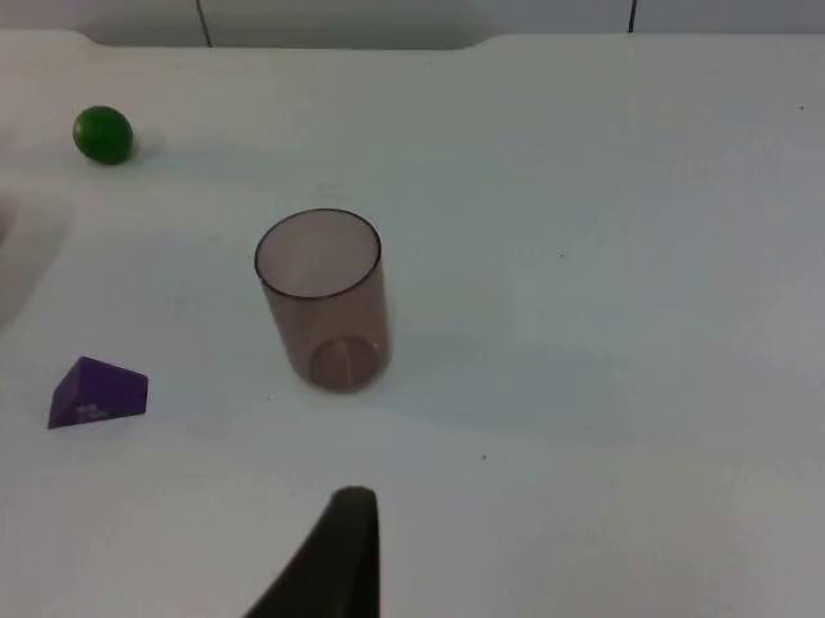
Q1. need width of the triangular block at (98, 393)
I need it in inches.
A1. roughly 1.5 in

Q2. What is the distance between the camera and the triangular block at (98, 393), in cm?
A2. Roughly 46.5 cm.

